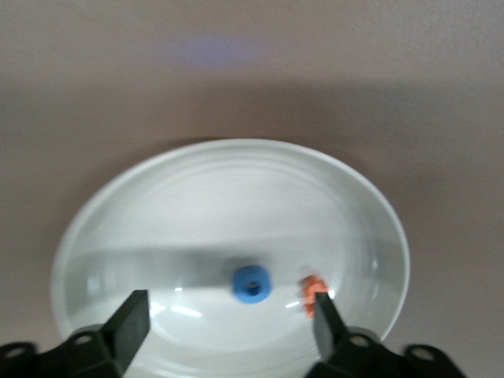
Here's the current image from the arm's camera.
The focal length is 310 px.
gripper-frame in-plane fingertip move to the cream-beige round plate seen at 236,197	right by 0.1 cm and up by 5.5 cm
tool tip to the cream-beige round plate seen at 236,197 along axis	1.3 cm
